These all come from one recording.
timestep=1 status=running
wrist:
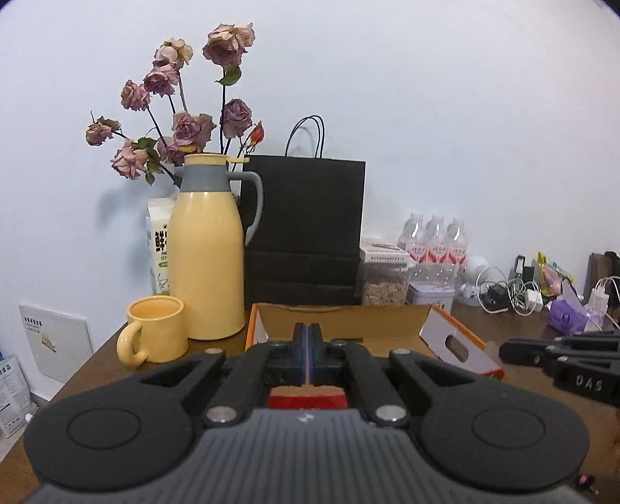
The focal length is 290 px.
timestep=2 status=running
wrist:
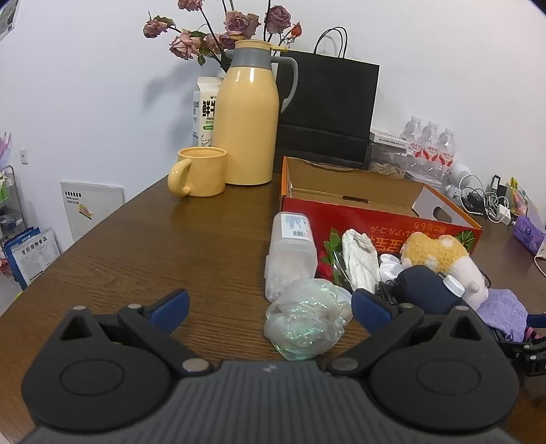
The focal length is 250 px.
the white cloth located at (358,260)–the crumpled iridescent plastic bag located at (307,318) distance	106 millimeters
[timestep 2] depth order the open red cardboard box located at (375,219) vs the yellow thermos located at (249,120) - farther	The yellow thermos
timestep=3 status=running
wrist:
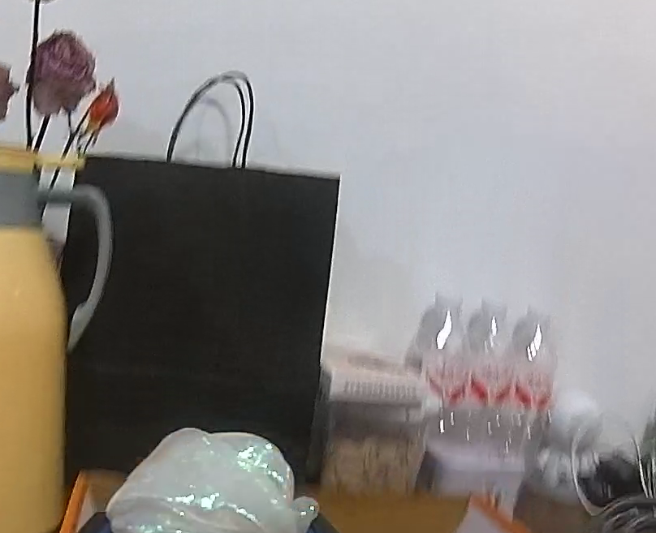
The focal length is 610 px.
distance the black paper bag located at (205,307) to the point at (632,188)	616 millimeters
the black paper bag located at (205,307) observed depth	566 millimeters
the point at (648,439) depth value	803 millimeters
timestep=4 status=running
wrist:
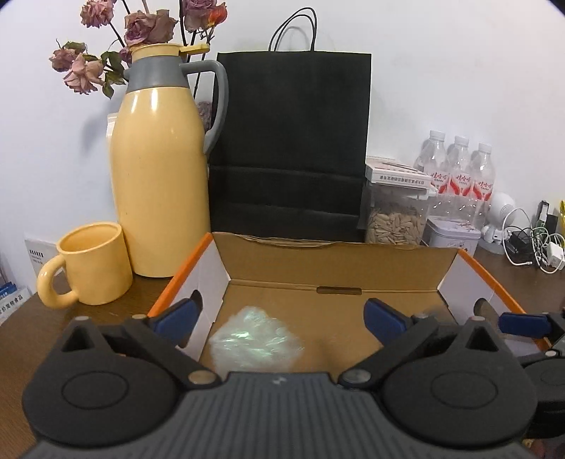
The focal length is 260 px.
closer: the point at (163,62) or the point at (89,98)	The point at (163,62)
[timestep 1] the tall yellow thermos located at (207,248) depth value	443 millimeters
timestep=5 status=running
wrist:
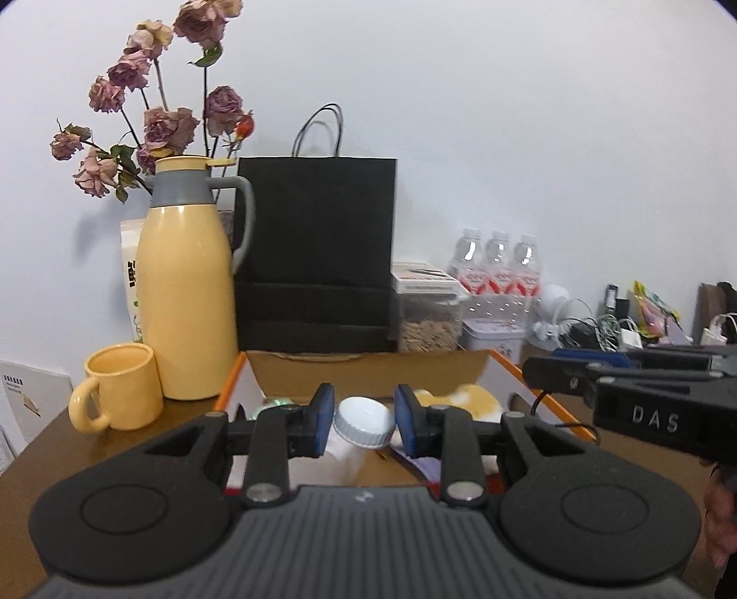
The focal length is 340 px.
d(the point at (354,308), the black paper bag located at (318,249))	109 millimeters
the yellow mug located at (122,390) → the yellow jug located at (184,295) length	139 millimeters
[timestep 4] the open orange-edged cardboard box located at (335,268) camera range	319 millimeters
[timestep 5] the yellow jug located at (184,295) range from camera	379 millimeters
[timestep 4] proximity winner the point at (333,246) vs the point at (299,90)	The point at (333,246)
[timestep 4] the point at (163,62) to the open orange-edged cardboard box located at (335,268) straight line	344 millimeters
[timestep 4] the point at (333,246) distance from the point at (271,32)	440 millimeters
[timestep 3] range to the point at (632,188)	784 millimeters
